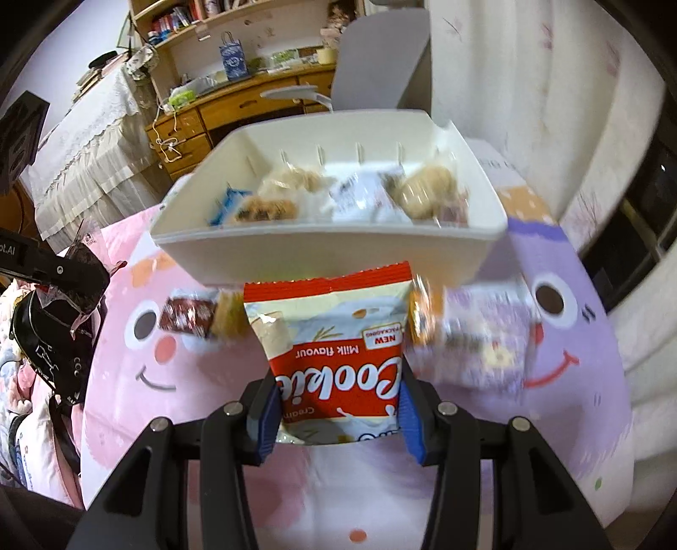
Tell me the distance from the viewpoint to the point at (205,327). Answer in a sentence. Judging by eye, the point at (205,327) is 221 millimetres from the camera.
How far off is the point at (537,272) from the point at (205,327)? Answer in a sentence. The vector from the point at (205,327) to the point at (537,272) has a length of 345 millimetres.
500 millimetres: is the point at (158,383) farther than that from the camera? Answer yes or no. No
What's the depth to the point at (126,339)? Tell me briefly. The depth of the point at (126,339) is 240 millimetres.
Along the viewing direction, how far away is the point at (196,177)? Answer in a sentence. The point at (196,177) has a depth from the camera of 257 millimetres.
